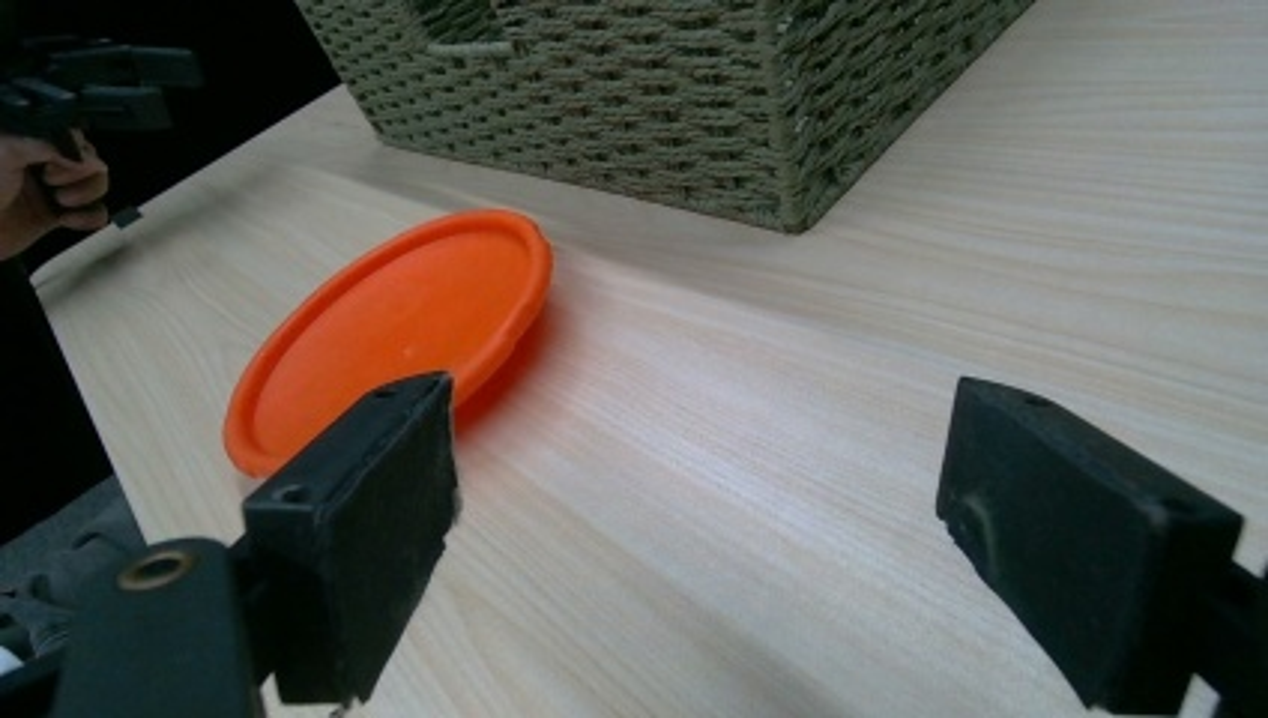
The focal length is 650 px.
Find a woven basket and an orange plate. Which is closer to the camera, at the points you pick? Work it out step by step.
Woven basket: pixel (719, 109), depth ≈ 24.2 cm
Orange plate: pixel (429, 306), depth ≈ 29.1 cm
Depths: 24.2 < 29.1
Closer to the camera: woven basket
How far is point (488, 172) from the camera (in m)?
0.40
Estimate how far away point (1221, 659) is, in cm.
6.1
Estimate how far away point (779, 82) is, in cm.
21.9
